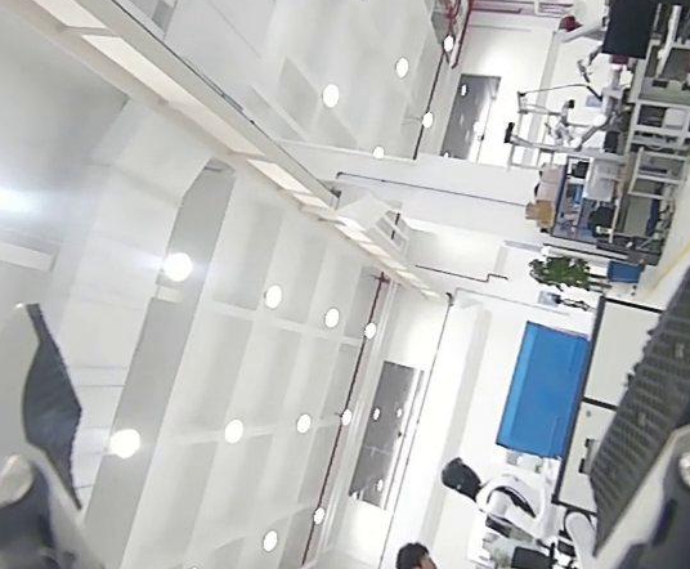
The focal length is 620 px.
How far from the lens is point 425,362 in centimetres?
640.5

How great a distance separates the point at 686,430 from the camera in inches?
3.19

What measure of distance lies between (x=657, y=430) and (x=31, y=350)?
9.9cm

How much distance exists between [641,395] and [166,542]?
196.61 inches

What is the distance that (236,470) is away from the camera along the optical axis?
517.9 cm

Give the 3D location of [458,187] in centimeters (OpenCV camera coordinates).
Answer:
(96.3, -79.8, 512.1)

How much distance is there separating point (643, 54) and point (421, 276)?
2874mm

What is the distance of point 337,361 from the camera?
6.397m

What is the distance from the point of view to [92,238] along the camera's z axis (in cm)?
339.5

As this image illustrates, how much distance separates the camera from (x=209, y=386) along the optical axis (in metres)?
4.640

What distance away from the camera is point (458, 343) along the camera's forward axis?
632.2cm

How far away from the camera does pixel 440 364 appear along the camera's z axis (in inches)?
249.72

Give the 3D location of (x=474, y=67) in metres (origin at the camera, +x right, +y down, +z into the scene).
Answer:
(1.367, -2.236, 6.384)

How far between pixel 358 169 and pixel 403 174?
380mm

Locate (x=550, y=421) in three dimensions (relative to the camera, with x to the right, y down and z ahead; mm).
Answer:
(668, 440, 2014)

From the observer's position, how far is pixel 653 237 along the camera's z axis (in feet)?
17.837
